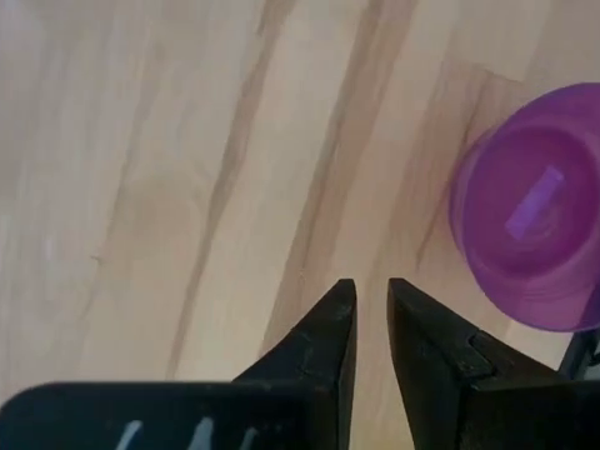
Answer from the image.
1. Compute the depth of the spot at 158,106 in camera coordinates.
20.8 cm
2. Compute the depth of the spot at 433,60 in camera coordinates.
20.5 cm
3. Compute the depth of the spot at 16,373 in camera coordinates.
23.2 cm
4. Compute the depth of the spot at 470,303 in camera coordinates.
22.9 cm
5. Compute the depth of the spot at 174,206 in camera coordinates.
21.7 cm
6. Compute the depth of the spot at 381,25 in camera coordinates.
20.2 cm
